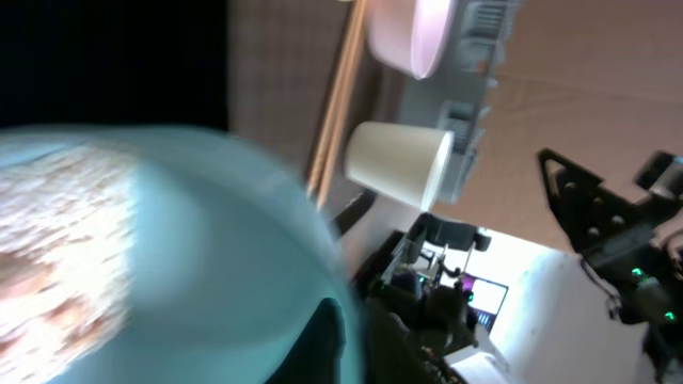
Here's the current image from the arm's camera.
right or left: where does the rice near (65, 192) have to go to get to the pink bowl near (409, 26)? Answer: right
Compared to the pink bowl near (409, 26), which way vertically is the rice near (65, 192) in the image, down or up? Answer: down
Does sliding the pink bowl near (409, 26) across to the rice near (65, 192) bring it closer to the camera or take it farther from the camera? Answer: closer
